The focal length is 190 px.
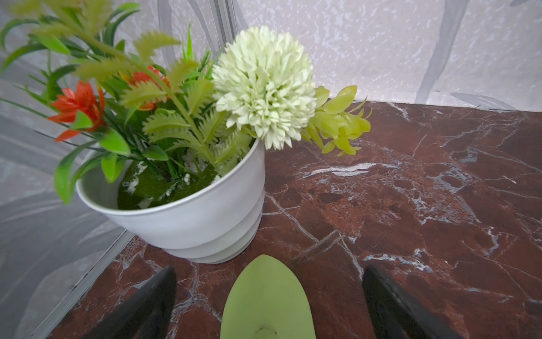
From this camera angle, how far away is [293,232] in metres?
0.20

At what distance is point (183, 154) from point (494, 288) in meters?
0.27

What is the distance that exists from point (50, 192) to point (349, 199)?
0.34m

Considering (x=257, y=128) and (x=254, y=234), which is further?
(x=254, y=234)

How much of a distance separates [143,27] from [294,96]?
0.985ft

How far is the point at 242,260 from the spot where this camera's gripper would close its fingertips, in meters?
0.10

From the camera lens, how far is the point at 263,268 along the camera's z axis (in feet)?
0.59

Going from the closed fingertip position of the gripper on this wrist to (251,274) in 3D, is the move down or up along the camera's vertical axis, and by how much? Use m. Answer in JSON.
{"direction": "down", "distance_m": 0.041}

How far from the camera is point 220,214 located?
12.1 cm

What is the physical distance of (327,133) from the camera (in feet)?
0.48

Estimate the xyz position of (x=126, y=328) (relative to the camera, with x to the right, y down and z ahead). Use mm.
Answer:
(-48, 50, 64)

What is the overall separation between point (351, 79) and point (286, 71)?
1.165ft

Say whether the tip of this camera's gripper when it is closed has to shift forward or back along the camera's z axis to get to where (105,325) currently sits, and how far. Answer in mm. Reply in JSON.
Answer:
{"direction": "back", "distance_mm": 33}

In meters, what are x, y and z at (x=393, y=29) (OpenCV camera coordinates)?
(0.209, -0.221, 0.322)

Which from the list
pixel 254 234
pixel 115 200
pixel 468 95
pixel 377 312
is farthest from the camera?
pixel 468 95

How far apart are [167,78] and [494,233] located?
293mm

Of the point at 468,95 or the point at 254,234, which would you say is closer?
the point at 254,234

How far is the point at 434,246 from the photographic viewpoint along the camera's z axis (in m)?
0.18

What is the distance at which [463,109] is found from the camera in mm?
316

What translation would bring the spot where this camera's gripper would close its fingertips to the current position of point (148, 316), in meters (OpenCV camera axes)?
(-0.047, 0.004, -0.019)

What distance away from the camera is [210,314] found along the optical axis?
0.16 metres

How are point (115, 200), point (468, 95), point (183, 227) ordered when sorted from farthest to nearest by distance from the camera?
point (468, 95) > point (115, 200) > point (183, 227)

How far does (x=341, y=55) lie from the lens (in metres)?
0.37

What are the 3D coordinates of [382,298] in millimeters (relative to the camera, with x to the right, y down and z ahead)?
(47, 51, 79)

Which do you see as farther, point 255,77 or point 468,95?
point 468,95

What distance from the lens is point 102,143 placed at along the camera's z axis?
91mm

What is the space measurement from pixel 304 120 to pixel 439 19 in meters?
0.36
